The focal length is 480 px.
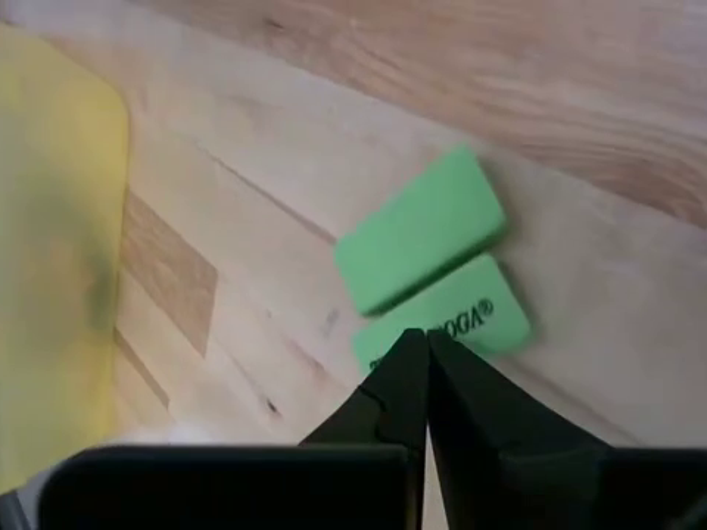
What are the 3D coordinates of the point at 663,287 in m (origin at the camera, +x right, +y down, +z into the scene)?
(0.059, 0.004, 0.087)

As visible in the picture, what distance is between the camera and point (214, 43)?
0.604 ft

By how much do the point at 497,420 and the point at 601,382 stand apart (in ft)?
0.16

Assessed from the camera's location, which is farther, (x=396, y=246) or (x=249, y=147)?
(x=249, y=147)

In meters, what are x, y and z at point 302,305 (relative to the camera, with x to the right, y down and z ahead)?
(-0.017, 0.014, 0.166)

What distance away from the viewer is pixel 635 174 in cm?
8.9

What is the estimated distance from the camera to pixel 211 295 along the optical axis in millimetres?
209

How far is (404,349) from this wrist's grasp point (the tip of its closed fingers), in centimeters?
1.8

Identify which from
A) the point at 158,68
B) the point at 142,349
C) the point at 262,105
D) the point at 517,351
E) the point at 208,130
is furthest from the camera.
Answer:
the point at 142,349

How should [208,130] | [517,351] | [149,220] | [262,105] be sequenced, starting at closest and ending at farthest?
[517,351], [262,105], [208,130], [149,220]

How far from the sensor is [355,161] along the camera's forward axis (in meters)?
0.14

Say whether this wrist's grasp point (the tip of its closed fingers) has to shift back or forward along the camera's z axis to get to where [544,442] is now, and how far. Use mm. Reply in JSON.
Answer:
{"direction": "back", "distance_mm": 51}

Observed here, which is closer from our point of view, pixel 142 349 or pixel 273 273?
pixel 273 273

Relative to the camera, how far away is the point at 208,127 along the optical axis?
0.19 m

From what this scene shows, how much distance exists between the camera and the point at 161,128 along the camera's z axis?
22.3cm

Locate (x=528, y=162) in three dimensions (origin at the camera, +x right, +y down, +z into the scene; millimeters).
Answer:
(39, -23, 103)

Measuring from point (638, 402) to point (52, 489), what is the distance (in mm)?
99

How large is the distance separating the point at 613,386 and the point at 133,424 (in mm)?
283

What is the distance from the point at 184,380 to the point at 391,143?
0.17 m

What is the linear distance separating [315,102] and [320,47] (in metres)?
0.02

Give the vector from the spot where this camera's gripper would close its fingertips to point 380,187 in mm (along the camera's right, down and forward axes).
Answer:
(-9, -41, 26)

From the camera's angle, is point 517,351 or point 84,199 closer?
point 517,351

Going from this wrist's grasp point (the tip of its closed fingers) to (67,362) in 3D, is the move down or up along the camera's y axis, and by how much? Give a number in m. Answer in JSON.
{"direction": "down", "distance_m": 0.037}

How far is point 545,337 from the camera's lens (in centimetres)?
10.5

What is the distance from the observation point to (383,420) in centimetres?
6.4

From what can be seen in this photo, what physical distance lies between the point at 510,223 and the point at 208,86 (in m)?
0.14

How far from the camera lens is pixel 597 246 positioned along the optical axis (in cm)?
9.5
